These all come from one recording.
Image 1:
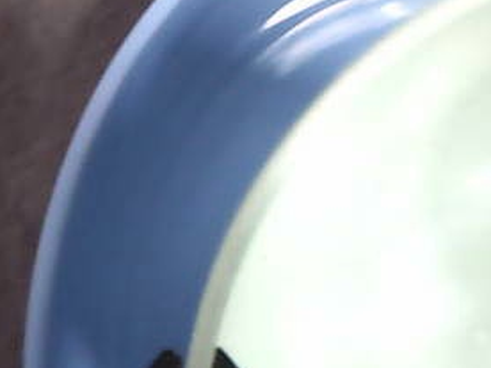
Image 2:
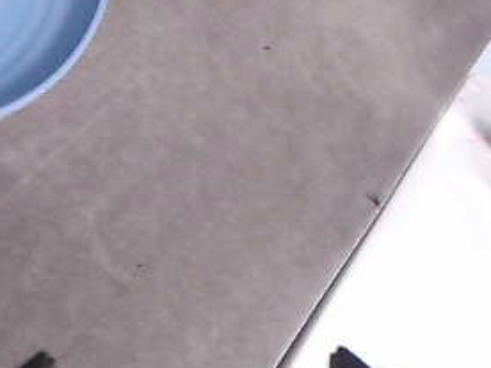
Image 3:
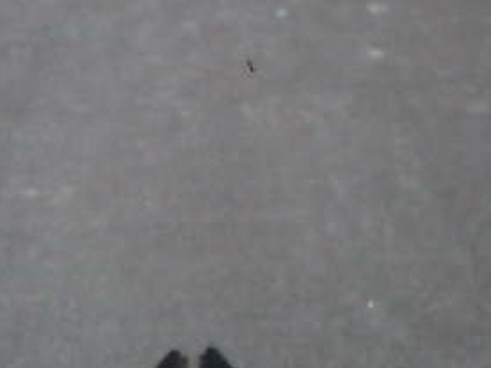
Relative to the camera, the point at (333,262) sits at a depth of 327 mm.
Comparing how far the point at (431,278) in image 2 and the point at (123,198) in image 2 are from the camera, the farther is the point at (431,278) in image 2.
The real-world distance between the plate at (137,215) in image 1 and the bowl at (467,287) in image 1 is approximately 69 mm.
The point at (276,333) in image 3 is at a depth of 293 mm.
